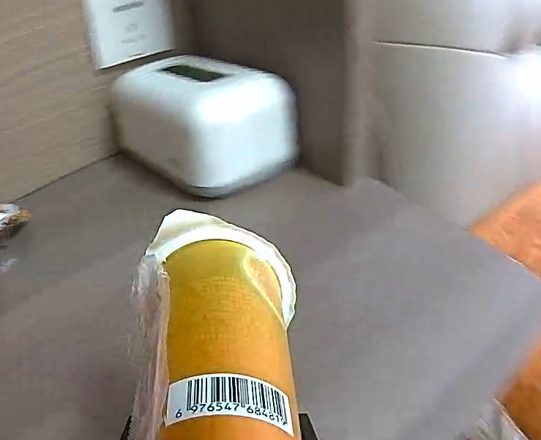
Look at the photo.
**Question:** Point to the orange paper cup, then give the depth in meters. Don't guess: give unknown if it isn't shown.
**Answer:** (227, 369), 0.093 m

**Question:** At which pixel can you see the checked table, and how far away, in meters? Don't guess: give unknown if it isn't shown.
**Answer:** unknown

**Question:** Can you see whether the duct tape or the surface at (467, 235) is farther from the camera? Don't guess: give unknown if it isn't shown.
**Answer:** unknown

